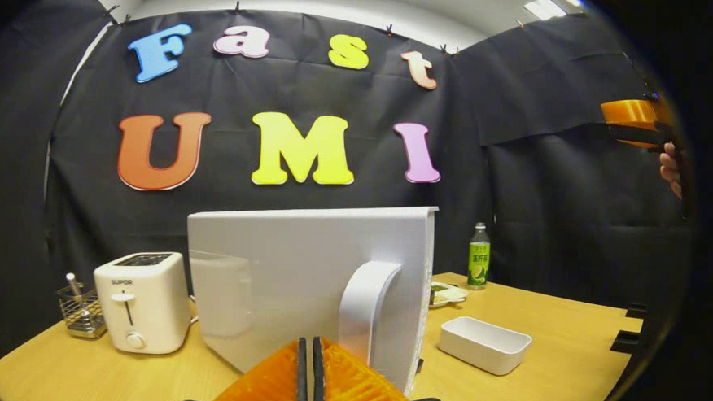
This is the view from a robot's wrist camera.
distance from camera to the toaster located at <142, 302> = 23.4 cm
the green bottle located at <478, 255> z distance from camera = 63.3 cm
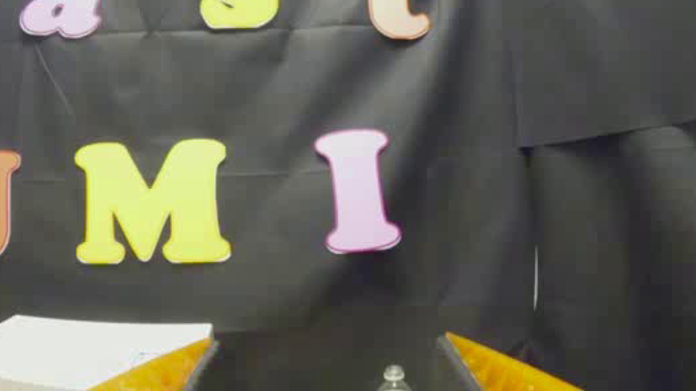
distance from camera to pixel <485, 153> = 100.2 cm
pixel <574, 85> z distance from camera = 82.0 cm
